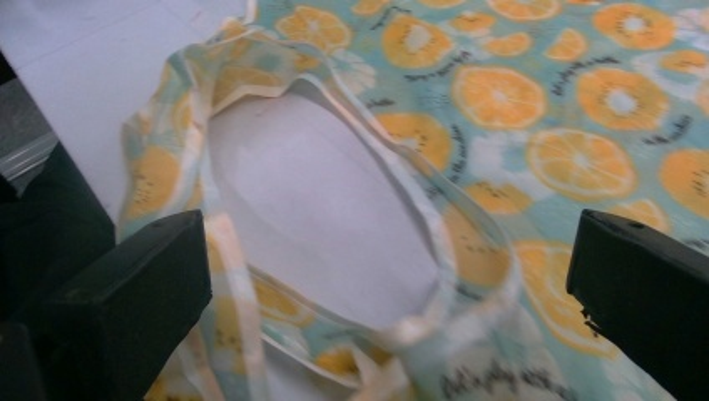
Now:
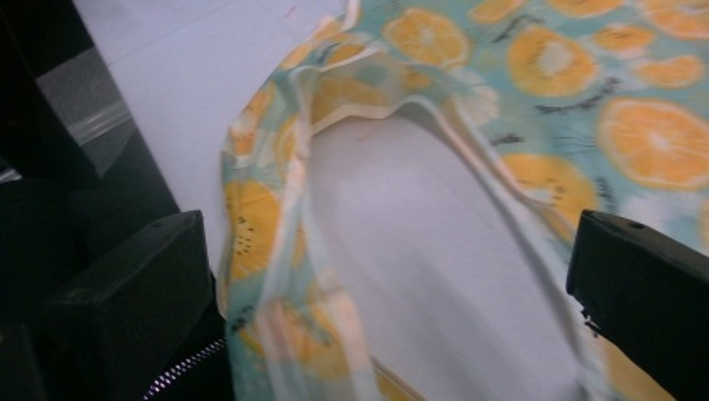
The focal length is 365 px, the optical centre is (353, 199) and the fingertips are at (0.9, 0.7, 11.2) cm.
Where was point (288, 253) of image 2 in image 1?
[184, 200]
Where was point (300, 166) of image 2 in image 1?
[198, 134]
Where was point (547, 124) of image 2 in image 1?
[413, 89]
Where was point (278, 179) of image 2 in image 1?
[176, 144]
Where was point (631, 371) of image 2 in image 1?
[476, 266]
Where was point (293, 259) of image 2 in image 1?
[188, 205]
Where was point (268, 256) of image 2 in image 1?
[165, 203]
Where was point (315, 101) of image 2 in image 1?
[216, 85]
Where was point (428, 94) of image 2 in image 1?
[315, 72]
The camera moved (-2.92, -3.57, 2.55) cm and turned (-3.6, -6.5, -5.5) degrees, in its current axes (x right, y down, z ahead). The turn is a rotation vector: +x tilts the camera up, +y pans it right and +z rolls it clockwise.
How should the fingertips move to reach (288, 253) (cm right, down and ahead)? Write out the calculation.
In image 1: (184, 200)
Lens distortion: small
With the camera's turn undone = (184, 200) rotated by (3.6, 6.5, 5.5) degrees = (233, 164)
Shift in y = 164 - 253 = -89 px
Pixels from centre = 164 - 199 = -35 px
Depth = (focal length * move down - pixels from centre * move ahead) / shift = (365 * (-3.57) - (-35) * 2.55) / (-89) = (-1303.05 - (-89.25)) / (-89) = -1213.8 / (-89) = 13.6 cm
Right of the camera = (x - centre x) * depth / focal length = (288 - 353) * 13.6 / 365 = -2.4 cm
Down from the camera = (y - centre y) * depth / focal length = (253 - 199) * 13.6 / 365 = 2.0 cm
From the fingertips = (right, down, depth) - fingertips = (-2.4, 2.0, 13.6) - (0.9, 0.7, 11.2) = (-3.3, 1.3, 2.4) cm
Between the fingers? no
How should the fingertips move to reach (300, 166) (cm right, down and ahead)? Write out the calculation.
In image 1: (198, 134)
Lens distortion: small
With the camera's turn undone = (198, 134) rotated by (3.6, 6.5, 5.5) degrees = (251, 101)
Shift in y = 101 - 166 = -65 px
Pixels from centre = 101 - 199 = -98 px
Depth = (focal length * move down - pixels from centre * move ahead) / shift = (365 * (-3.57) - (-98) * 2.55) / (-65) = (-1303.05 - (-249.9)) / (-65) = -1053.15 / (-65) = 16.2 cm
Right of the camera = (x - centre x) * depth / focal length = (300 - 353) * 16.2 / 365 = -2.4 cm
Down from the camera = (y - centre y) * depth / focal length = (166 - 199) * 16.2 / 365 = -1.5 cm
From the fingertips = (right, down, depth) - fingertips = (-2.4, -1.5, 16.2) - (0.9, 0.7, 11.2) = (-3.3, -2.2, 5.0) cm
Between the fingers? no
